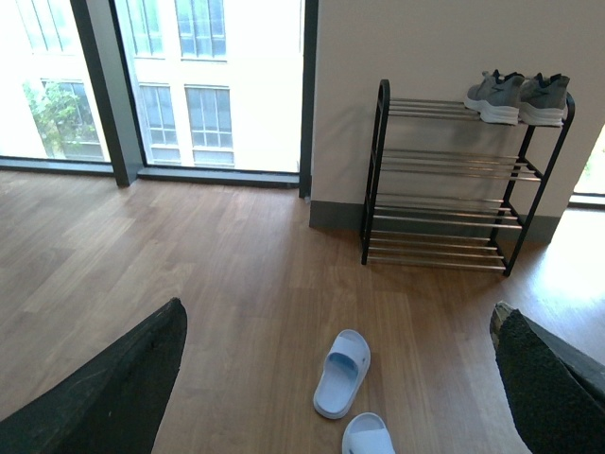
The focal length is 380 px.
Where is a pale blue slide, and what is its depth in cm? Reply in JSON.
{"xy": [347, 359], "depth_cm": 77.3}
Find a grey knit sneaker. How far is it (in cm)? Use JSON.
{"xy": [494, 98], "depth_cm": 86.6}
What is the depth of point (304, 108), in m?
1.300
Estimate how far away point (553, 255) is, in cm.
116.5
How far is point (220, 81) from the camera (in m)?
1.605
